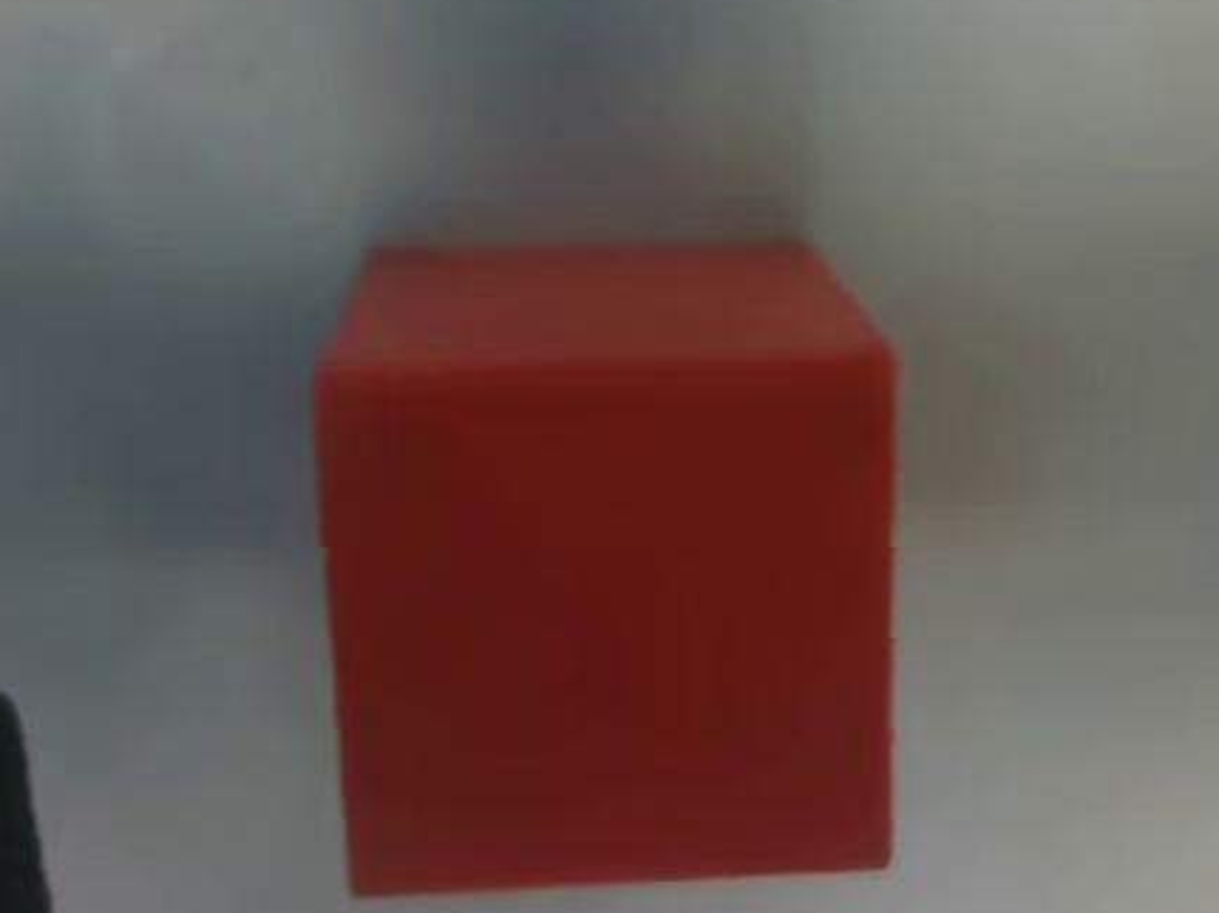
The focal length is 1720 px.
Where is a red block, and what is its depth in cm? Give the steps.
Position in the image: (605, 559)
Edge pixels: (326, 572), (890, 563)
Size in the image = √((890 − 326)² + (572 − 563)²) = 564 px
Real size ≈ 4.2 cm
Depth = focal length × real size ÷ size in the image = 1720 × 4.2 ÷ 564 = 12.8 cm
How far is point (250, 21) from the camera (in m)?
0.160
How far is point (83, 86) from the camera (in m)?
0.161
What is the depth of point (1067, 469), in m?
0.174
